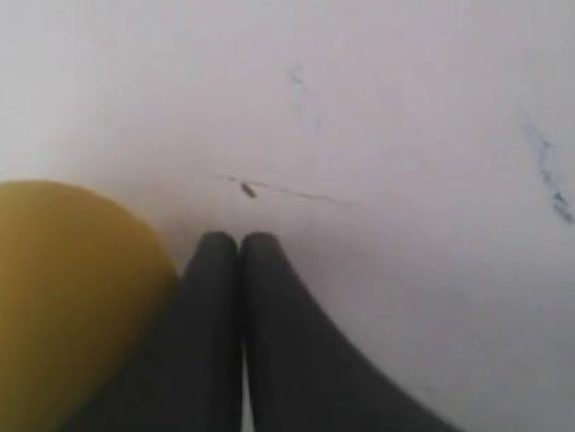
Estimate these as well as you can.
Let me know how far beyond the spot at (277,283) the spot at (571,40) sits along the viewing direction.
about 3.8 centimetres

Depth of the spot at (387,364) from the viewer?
about 14.8 centimetres

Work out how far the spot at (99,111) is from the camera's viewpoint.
about 14.7 centimetres

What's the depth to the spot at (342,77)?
about 14.4 centimetres

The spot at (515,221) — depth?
about 14.5 centimetres

